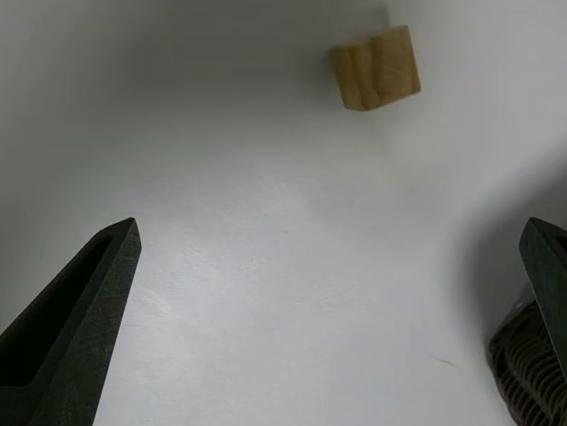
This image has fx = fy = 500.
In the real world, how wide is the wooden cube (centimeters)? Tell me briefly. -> 3.1 cm
